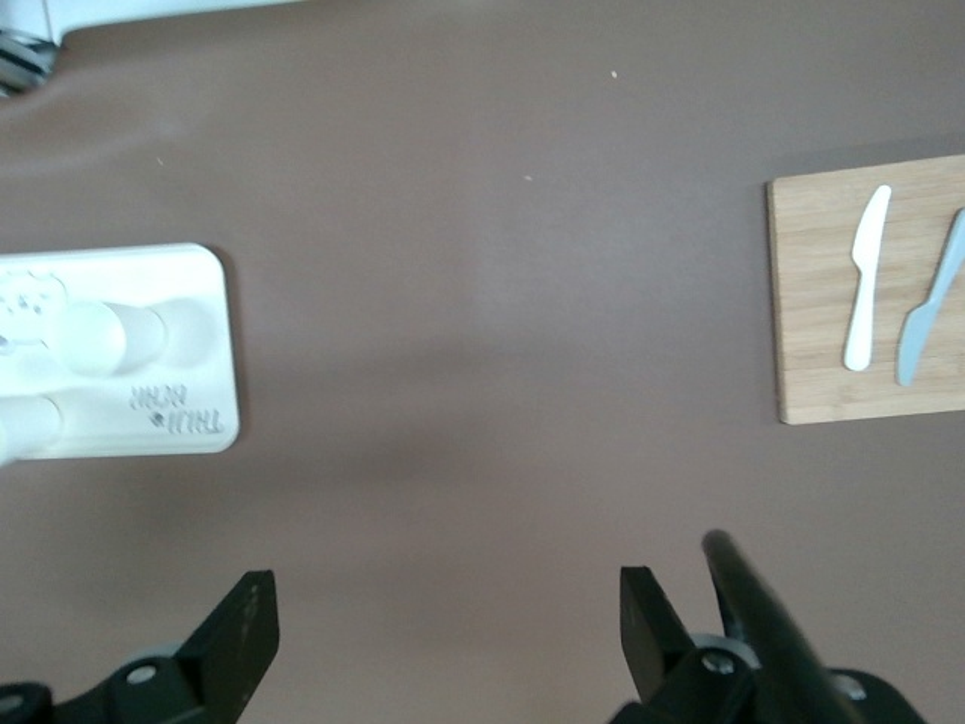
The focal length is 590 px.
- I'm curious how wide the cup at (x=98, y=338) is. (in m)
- Around 0.068m, I'd say.
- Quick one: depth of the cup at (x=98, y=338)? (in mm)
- 542mm from the camera.
